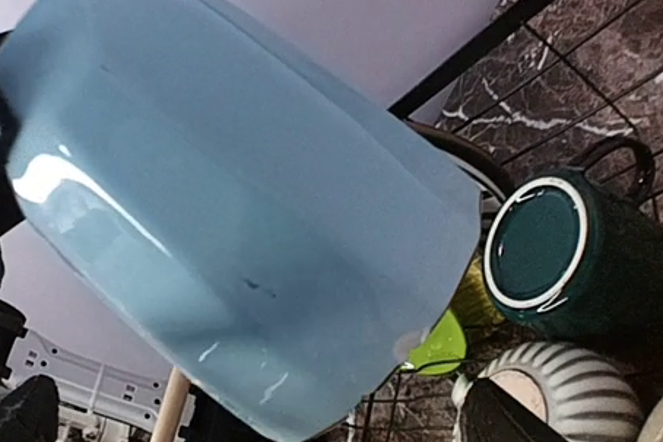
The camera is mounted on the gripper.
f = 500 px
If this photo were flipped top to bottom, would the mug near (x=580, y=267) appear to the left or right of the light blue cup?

right

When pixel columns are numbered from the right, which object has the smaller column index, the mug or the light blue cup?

the mug

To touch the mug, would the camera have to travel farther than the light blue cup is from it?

yes

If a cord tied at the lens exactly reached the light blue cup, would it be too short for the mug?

yes

